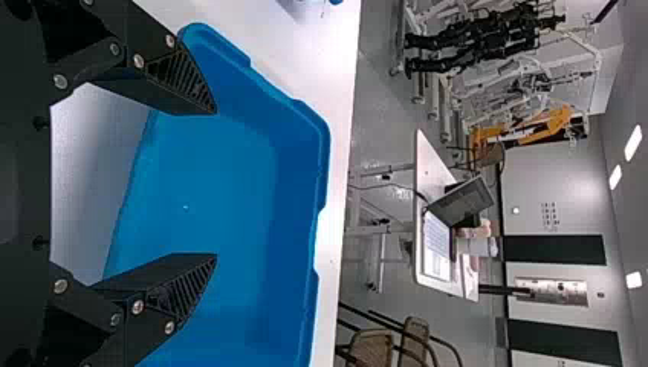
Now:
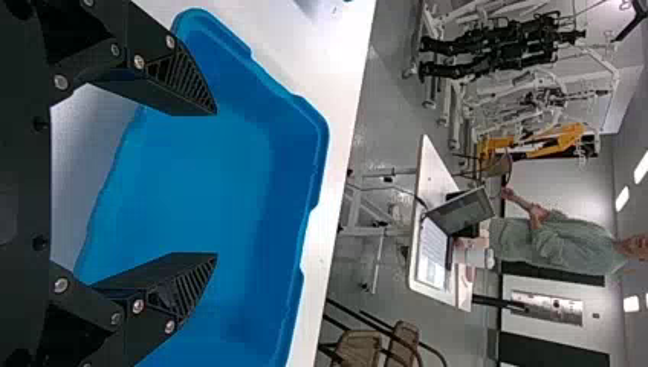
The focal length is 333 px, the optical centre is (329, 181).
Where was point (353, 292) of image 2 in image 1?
[360, 292]
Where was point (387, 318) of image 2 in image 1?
[396, 315]
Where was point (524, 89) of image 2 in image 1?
[510, 77]
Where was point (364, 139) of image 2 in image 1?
[357, 139]
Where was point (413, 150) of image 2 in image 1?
[408, 146]
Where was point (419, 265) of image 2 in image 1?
[425, 258]
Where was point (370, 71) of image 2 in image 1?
[359, 71]
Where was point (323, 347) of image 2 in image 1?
[337, 349]
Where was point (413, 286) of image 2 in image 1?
[420, 280]
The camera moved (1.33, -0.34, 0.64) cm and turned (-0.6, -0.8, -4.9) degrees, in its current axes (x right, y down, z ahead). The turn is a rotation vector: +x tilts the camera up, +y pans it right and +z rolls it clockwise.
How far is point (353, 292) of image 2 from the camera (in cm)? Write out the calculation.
Same point in image 1: (360, 292)
Lens distortion: small
With the camera's turn undone = (360, 292) rotated by (0.6, 0.8, 4.9) degrees = (355, 291)
Shift in x = 355 - 353 = 2 px, too small to triangulate
Depth ~ 224.3 cm
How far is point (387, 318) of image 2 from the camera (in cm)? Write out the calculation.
Same point in image 1: (396, 315)
Lens distortion: small
With the camera's turn undone = (396, 315) rotated by (0.6, 0.8, 4.9) degrees = (389, 317)
Shift in x = 389 - 387 = 2 px, too small to triangulate
Depth ~ 273.6 cm
